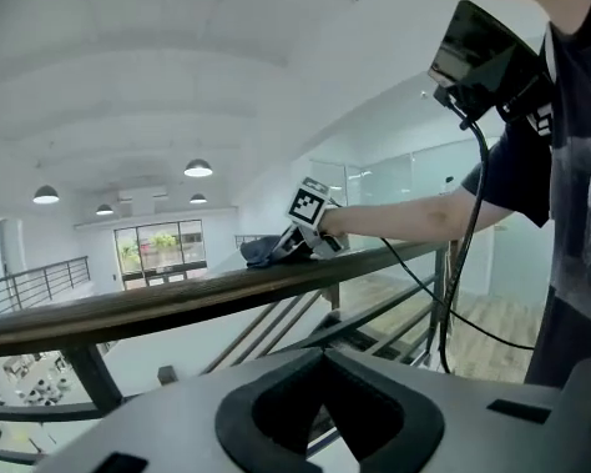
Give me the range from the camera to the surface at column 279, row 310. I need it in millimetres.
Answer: Roughly 1859 mm
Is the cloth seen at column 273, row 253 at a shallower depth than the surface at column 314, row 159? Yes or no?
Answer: Yes
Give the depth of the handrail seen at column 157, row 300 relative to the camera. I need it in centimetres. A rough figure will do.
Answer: Roughly 26 cm
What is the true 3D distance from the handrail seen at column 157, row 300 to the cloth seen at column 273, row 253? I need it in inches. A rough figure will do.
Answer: Roughly 9 in
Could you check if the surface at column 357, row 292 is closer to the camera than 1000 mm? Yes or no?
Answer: No
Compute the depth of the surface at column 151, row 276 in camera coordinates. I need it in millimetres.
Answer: Roughly 5896 mm
